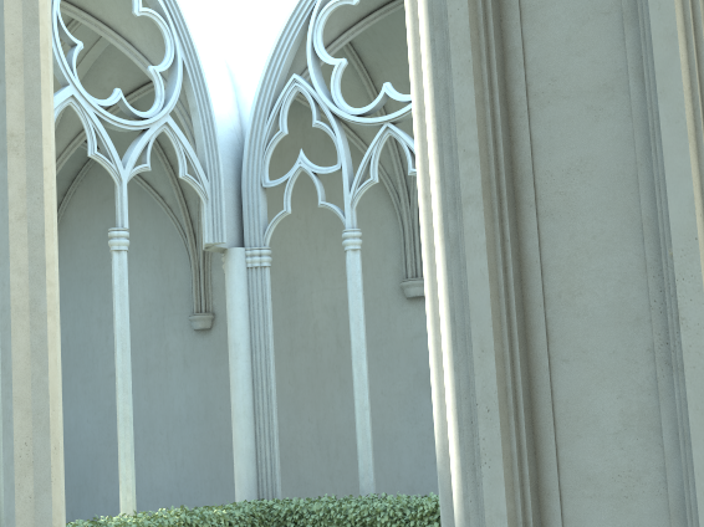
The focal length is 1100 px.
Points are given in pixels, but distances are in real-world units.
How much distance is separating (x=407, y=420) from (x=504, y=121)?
15.4 meters

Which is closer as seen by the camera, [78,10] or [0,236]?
[0,236]

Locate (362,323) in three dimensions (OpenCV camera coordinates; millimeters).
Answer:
(125, 714, 13011)

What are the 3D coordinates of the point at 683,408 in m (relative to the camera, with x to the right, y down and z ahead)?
(0.58, 0.25, 1.91)

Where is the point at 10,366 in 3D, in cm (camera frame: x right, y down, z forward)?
(-104, 31, 335)

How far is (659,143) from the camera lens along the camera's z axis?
199 cm

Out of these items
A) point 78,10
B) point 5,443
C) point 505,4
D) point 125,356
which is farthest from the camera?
point 78,10

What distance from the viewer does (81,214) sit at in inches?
879

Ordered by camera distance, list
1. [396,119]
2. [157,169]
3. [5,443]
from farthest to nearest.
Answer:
[157,169] > [396,119] > [5,443]

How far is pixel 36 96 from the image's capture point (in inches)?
138

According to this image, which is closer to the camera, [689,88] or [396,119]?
[689,88]

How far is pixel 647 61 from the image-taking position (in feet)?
6.67

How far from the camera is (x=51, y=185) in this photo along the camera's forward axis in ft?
11.4

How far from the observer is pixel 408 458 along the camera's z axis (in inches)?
681

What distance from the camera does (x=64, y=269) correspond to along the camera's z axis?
2248cm

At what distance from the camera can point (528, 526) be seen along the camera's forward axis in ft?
6.81

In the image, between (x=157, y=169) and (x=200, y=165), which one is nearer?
(x=200, y=165)

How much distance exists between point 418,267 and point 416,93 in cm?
1479

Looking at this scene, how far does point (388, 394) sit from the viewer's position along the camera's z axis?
57.8 feet

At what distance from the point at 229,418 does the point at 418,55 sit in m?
17.4

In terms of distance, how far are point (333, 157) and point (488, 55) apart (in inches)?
654

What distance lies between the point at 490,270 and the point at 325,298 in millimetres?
16446

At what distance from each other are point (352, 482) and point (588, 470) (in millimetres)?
16127
